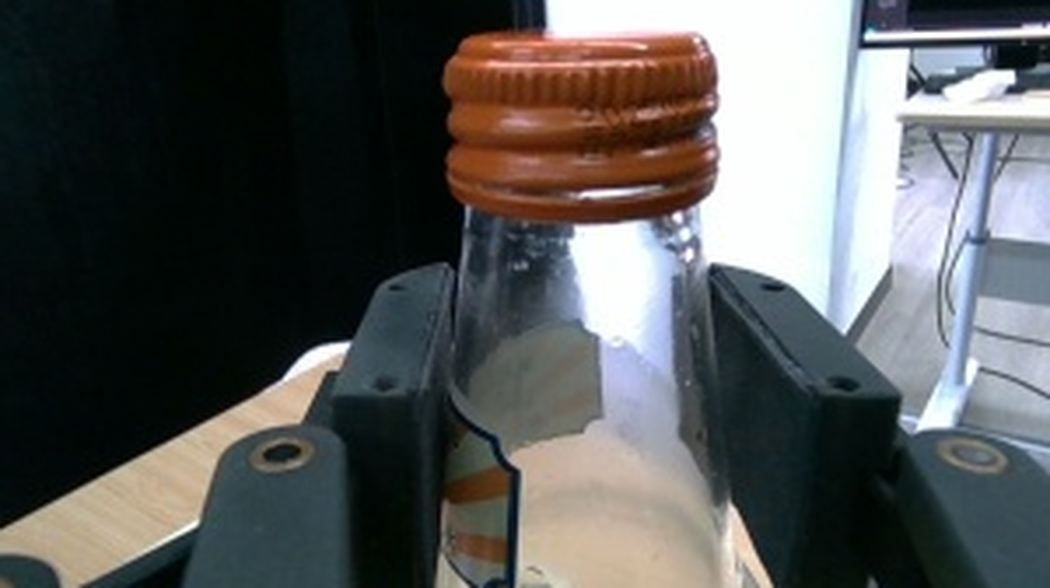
Question: Hey, how wide's the orange cap (centimetres)?
Answer: 1.7cm.

Question: What would the orange cap measure tip to tip (centimetres)?
Answer: 2.7cm.

Question: How far into the scene is the orange cap, counting from the camera?
(A) 1.7cm
(B) 3.5cm
(C) 7.3cm
Answer: C

